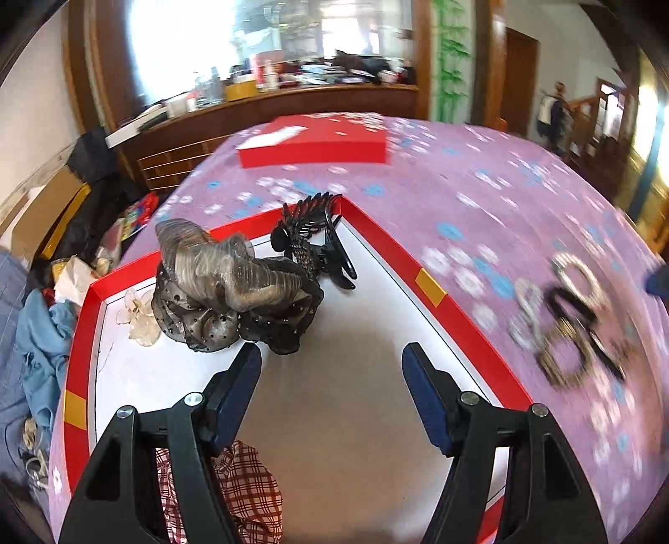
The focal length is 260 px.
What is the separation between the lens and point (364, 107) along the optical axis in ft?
2.100

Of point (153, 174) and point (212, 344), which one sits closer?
point (212, 344)

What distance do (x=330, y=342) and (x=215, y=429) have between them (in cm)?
9.9

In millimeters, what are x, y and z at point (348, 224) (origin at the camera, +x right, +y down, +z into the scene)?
(14, -52, 238)

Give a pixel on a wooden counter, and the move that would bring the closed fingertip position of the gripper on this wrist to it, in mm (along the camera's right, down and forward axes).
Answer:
(271,103), offset (-184, -563, 494)

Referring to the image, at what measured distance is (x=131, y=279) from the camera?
7.60 inches

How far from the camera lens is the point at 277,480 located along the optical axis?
0.098 meters

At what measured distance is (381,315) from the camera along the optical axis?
0.167 metres

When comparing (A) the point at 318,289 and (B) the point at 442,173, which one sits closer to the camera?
(A) the point at 318,289

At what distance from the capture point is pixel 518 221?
9.63 inches

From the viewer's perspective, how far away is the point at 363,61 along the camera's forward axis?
596mm

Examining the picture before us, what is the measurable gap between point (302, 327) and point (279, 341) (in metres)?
0.016

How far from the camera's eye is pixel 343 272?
19.2cm

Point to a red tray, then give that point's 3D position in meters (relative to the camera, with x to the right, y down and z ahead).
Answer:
(452, 310), at (0.076, 0.019, 0.150)

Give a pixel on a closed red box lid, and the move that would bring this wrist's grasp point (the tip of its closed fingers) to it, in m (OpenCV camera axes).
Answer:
(313,142), offset (-0.028, -0.237, 0.207)

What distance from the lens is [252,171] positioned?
35.9cm

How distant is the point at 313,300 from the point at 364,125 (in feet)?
1.275

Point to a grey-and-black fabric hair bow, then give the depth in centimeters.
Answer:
(233, 293), 10.2 centimeters

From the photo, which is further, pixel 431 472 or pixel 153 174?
pixel 153 174

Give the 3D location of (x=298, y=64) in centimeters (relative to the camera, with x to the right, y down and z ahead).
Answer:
(-11.8, -74.9, 65.3)

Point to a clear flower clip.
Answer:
[140, 314]

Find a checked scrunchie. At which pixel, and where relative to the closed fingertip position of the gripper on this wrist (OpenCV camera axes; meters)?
[246, 493], offset (-0.041, 0.069, -0.043)

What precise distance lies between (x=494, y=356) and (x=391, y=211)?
0.182 m
